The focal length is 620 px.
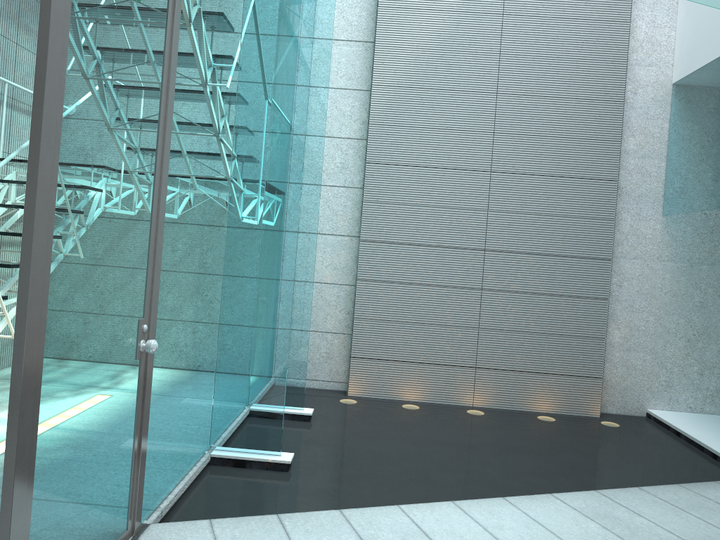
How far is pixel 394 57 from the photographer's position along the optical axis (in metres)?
4.95

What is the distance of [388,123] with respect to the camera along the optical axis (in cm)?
496

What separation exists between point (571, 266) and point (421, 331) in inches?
50.7

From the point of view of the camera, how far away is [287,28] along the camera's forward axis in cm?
327

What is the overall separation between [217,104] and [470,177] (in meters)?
2.53

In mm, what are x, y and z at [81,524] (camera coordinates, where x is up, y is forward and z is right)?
(-827, 1863, -831)

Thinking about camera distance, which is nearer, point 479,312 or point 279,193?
point 279,193

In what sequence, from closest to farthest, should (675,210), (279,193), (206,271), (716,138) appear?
(206,271)
(279,193)
(716,138)
(675,210)

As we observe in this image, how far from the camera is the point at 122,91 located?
1.91 meters

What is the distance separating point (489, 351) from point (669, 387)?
152 cm

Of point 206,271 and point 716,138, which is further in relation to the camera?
point 716,138

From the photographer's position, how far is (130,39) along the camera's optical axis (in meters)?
1.94

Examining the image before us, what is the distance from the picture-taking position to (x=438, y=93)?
4.95 m

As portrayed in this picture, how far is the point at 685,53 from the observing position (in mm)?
4858

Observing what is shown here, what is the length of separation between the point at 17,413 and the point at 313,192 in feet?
9.46

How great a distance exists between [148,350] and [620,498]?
7.69 ft

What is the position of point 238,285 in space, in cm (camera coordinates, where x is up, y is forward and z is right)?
(-19, 327, -64)

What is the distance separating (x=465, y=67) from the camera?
4932 mm

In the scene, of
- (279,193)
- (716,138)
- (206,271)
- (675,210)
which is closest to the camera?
(206,271)

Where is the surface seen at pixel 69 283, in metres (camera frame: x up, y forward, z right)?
(-0.09, 1.68, -0.78)

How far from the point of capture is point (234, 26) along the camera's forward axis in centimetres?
313

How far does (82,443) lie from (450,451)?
2448 millimetres

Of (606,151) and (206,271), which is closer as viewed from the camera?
(206,271)
